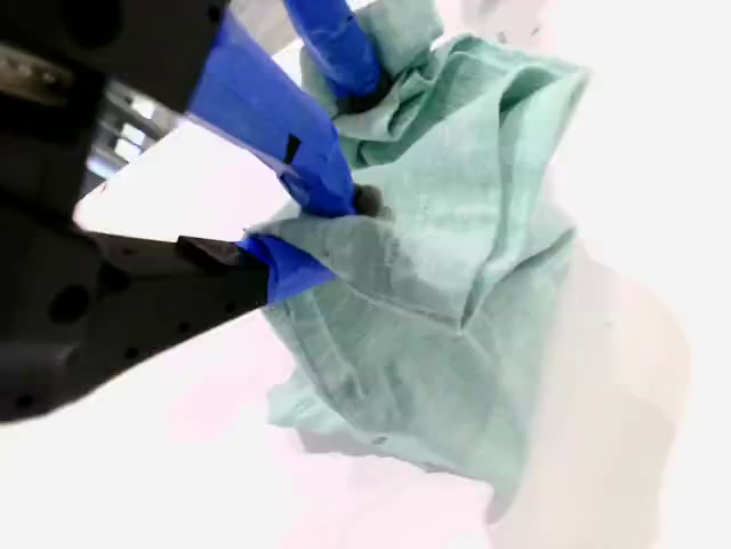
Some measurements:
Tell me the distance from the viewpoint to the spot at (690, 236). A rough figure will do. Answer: Around 0.14 metres.
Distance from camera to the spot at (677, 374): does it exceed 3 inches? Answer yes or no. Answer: yes
